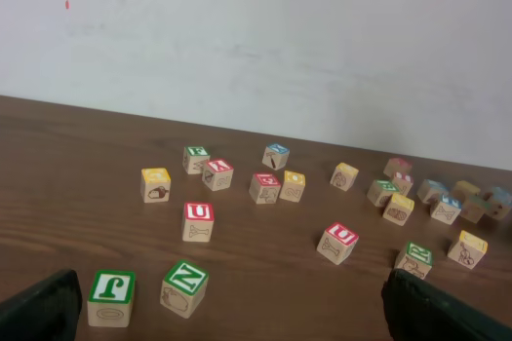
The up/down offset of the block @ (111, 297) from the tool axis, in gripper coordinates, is 11.2 cm down.
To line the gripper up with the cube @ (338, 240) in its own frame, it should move 11.9 cm right and 14.2 cm down.
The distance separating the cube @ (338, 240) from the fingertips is 27.9 cm.
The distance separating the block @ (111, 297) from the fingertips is 17.3 cm.
